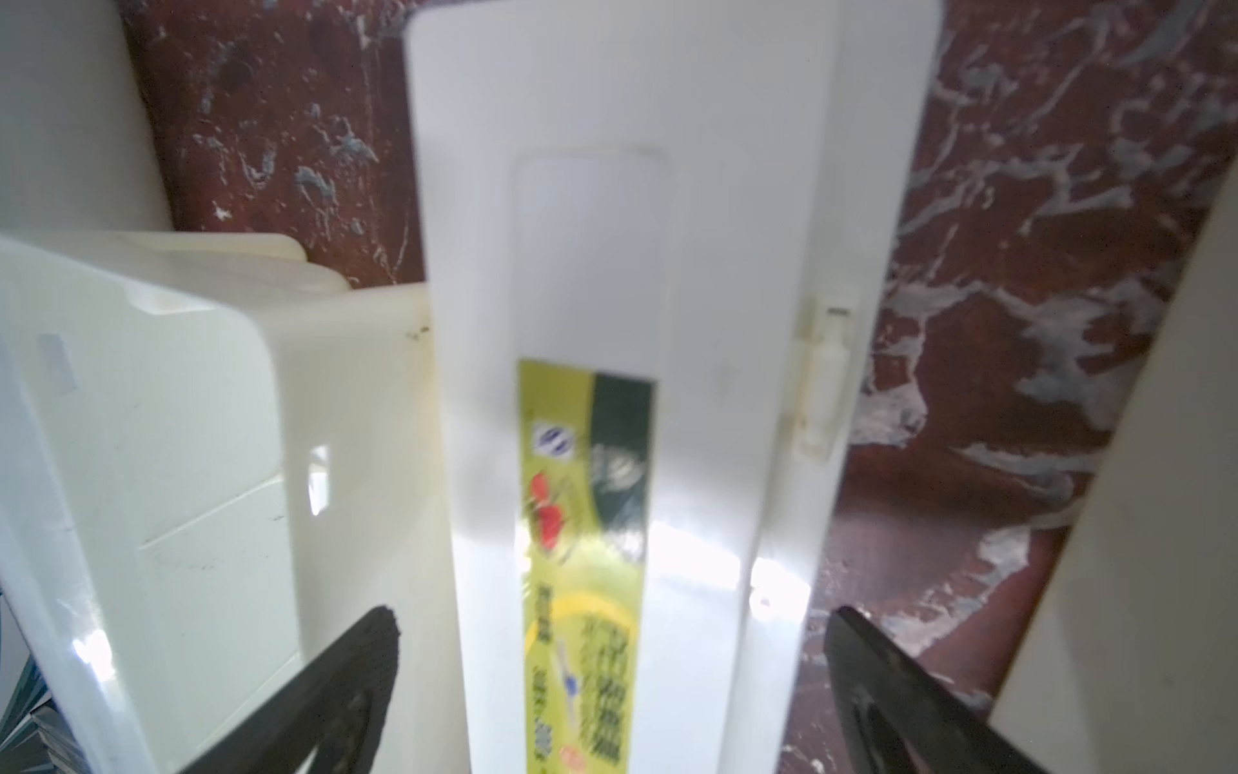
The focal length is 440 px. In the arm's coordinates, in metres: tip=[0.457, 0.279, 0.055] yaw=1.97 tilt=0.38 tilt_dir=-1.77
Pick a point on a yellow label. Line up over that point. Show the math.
Yellow label: pixel (587, 415)
Where the gripper would land: (621, 605)
Error right in the picture: about -0.007 m
Error up in the picture: about 0.044 m
Picture right, in the arm's axes = (cos(yaw), sin(yaw)) = (cos(1.97), sin(1.97)) = (-0.389, 0.921)
Picture up, in the arm's axes = (-sin(yaw), cos(yaw)) = (-0.921, -0.389)
Move = error right * picture right + error up * picture up = -0.007 * (-0.389, 0.921) + 0.044 * (-0.921, -0.389) = (-0.038, -0.024) m
New position = tip + move = (0.457, 0.279) + (-0.038, -0.024) = (0.419, 0.255) m
Distance to move = sqrt((-0.038)^2 + (-0.024)^2) = 0.045 m
Lined up before moving (within 0.02 m)? 0.045 >= 0.02, so no
